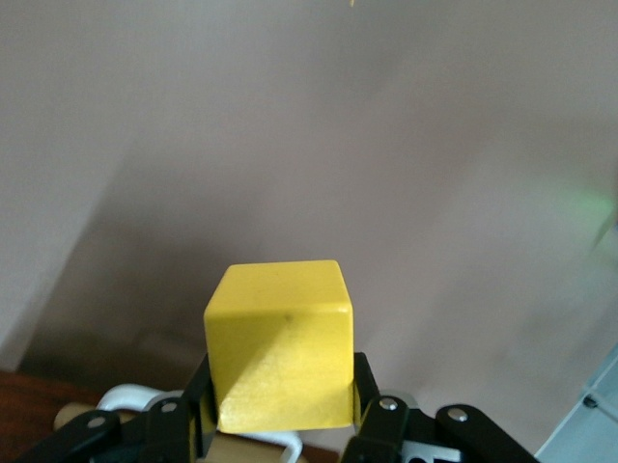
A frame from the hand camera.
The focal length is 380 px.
How far is the surface at (136, 207) located from the handle at (126, 397)? 0.175 m.
What is the distance between the surface at (66, 407) and the yellow block at (280, 342), measured point to point? 0.225 m.
What's the range from the camera to the handle at (126, 397)? 0.255 m.
I'm trying to tell which is farther from the camera, the yellow block at (280, 342) or the surface at (29, 391). The surface at (29, 391).
Tell me the distance between the camera and the surface at (297, 375). 0.128 m.
The surface at (136, 207) closer than the surface at (66, 407)? True or false? False.
Can you tell me which is farther away, the surface at (205, 255) or the surface at (34, 109)? The surface at (205, 255).
